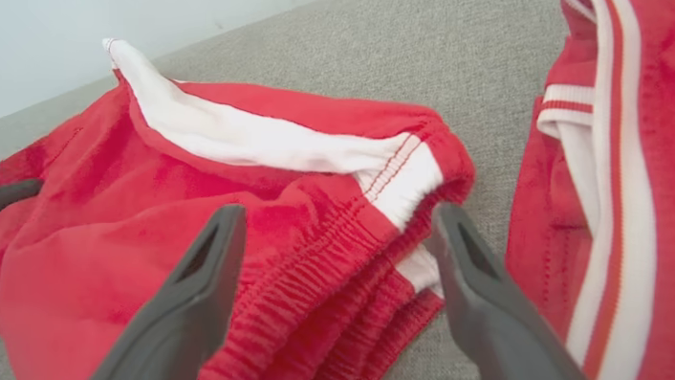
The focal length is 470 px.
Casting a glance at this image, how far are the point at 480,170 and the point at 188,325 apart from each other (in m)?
0.11

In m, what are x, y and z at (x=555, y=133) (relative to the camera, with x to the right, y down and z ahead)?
(0.062, -0.016, 0.129)

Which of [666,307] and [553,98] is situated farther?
[553,98]

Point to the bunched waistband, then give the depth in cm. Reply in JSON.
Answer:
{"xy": [315, 285], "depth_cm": 11.8}

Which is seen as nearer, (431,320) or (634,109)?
(634,109)

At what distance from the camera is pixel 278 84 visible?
24.9 centimetres

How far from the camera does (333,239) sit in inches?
4.90

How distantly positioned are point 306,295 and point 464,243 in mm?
43

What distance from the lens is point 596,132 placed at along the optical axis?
0.370 feet

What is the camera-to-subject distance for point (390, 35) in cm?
22.9

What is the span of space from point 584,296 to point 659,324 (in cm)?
1.4

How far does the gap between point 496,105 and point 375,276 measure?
83mm

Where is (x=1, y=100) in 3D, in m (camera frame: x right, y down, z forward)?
(-0.502, -0.133, 0.695)

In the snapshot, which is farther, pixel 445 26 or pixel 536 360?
pixel 445 26

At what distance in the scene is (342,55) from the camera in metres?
0.24

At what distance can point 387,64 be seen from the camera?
21.5cm

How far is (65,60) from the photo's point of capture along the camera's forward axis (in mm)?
609

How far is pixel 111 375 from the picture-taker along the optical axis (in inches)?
2.63
